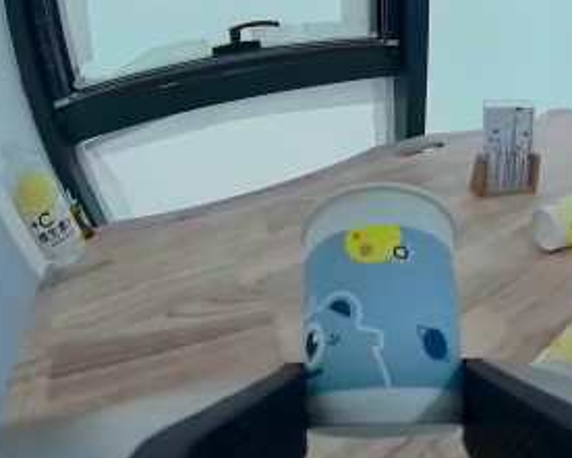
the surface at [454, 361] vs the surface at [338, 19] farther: The surface at [338, 19]
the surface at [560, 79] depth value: 0.983 meters
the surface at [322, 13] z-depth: 0.724 meters
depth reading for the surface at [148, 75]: 0.673 meters
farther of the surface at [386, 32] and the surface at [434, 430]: The surface at [386, 32]
